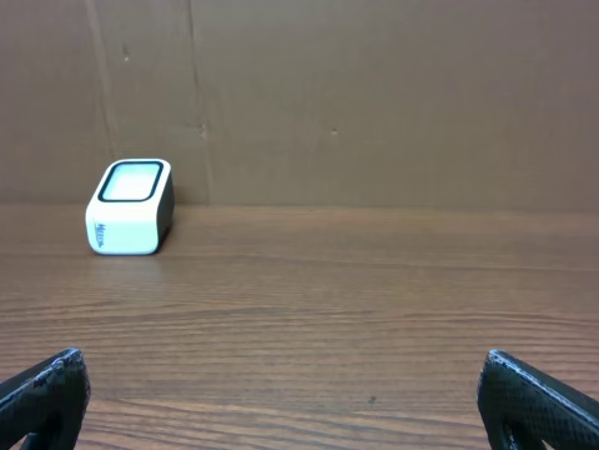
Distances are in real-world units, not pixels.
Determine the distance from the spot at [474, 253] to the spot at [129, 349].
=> 40.5 cm
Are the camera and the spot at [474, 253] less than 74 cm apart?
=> Yes
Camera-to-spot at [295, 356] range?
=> 34.7 cm
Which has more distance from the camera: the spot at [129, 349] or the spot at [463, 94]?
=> The spot at [463, 94]
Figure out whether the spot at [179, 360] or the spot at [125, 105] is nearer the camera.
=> The spot at [179, 360]
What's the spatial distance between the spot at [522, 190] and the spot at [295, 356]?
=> 46.2 cm
